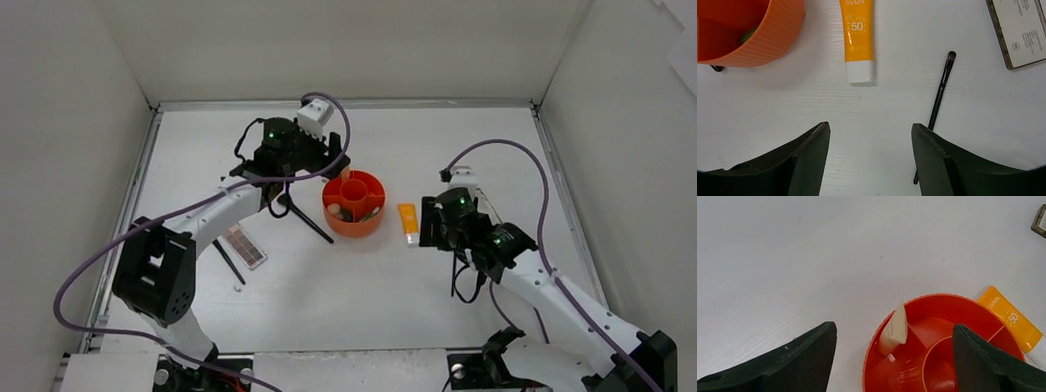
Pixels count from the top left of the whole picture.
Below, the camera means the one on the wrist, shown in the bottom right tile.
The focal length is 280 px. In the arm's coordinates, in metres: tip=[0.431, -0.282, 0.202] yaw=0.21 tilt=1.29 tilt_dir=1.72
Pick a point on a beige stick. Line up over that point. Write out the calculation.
Beige stick: at (894, 328)
Spot straight below the gripper: (873, 360)
Offset right in the image ~ 0.006 m
Offset up in the image ~ 0.011 m
Image right, in the arm's axes = (cos(yaw), sin(yaw)) = (cos(0.21), sin(0.21)) = (0.978, 0.208)
Image up, in the arm's axes = (-sin(yaw), cos(yaw)) = (-0.208, 0.978)
Move = offset right * image right + offset up * image up = 0.006 * (0.978, 0.208) + 0.011 * (-0.208, 0.978) = (0.004, 0.012) m
Goal = tip + move = (0.431, -0.282) + (0.004, 0.012) = (0.435, -0.270) m
Length of the move = sqrt(0.004**2 + 0.012**2) = 0.013 m
Lined up before the move (within 0.02 m)? 0.013 < 0.02, so yes
